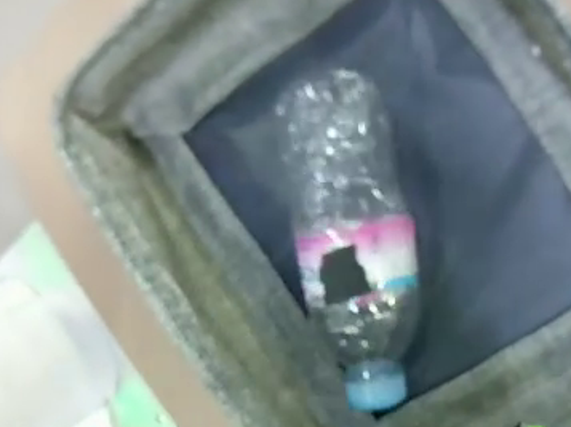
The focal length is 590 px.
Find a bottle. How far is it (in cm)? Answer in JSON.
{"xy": [352, 219], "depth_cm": 26.5}
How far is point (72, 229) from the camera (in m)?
0.363
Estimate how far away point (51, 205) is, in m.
0.363
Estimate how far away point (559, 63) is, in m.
0.258
